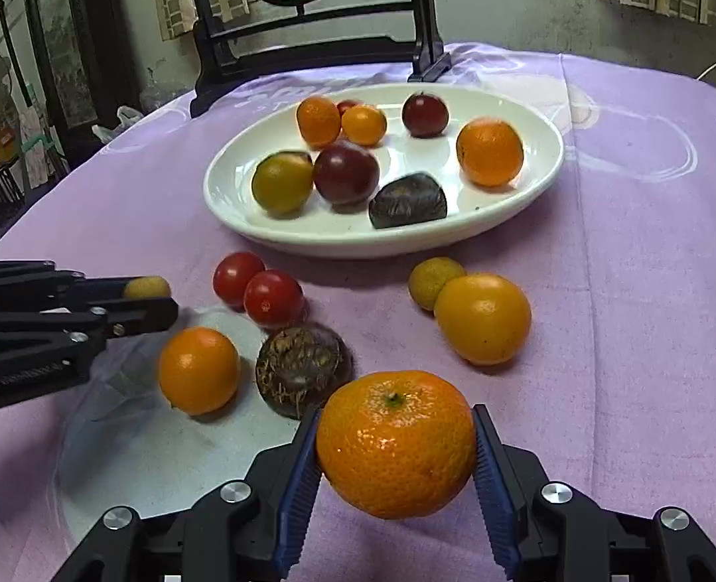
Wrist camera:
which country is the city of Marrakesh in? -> Morocco
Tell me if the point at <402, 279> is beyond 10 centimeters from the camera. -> yes
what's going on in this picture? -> A robot gripper holds an orange citrus fruit over a table with a purple cloth, with more fruit on the cloth and on a white plate, and another black gripper at the left.
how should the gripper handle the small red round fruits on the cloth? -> Gently, with light grip force
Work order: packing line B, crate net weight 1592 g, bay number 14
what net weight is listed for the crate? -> The crate's net weight is listed as 1592 g.
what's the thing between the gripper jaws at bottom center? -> An orange citrus fruit, like a mandarin
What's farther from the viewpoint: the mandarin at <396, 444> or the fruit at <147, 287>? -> Probably the fruit.
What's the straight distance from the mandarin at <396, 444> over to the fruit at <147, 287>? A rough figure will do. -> Looks like 16 centimeters.
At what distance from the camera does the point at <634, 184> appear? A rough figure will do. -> 23 centimeters.
